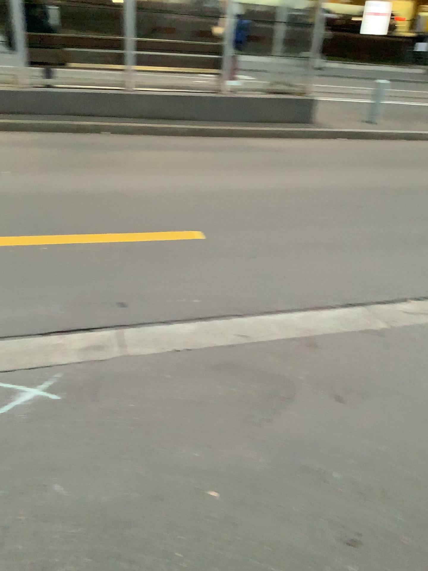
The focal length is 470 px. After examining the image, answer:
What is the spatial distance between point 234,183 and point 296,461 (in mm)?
3615

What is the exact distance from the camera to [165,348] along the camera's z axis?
2.31m

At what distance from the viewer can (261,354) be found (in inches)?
91.5

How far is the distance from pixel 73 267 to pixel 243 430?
1811 millimetres

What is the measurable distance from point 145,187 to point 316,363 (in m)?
2.91

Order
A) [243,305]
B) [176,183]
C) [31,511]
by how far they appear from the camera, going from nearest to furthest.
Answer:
[31,511]
[243,305]
[176,183]

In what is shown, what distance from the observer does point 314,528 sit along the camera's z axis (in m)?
1.48

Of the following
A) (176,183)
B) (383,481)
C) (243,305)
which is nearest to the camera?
(383,481)

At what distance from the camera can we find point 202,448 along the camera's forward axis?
5.73 ft

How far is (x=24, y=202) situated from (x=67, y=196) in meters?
0.37

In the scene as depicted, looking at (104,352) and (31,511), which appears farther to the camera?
(104,352)

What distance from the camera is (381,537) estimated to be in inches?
58.1

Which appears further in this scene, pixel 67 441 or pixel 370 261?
pixel 370 261

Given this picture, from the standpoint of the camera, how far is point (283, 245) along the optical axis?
3740 mm

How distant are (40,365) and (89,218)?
2.00 meters

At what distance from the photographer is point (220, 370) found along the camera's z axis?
2182 millimetres

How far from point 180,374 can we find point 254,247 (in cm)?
173

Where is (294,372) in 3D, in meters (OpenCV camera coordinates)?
(0.38, 0.44, 2.21)

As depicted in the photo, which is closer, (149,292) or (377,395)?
(377,395)

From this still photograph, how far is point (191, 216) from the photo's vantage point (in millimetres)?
4070

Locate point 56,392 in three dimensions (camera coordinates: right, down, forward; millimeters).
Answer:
(-651, 468, 1954)

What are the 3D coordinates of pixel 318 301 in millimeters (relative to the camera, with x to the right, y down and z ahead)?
(665, 137, 2975)

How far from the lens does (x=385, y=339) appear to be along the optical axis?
2510 millimetres
